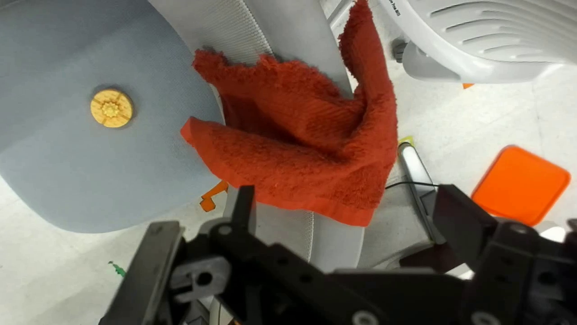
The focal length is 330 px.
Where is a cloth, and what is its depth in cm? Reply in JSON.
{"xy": [306, 153], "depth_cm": 25.2}
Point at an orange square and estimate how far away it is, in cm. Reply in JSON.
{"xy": [520, 185], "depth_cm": 136.9}
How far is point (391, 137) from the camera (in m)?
0.241
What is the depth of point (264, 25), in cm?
24.0
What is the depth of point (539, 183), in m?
1.379
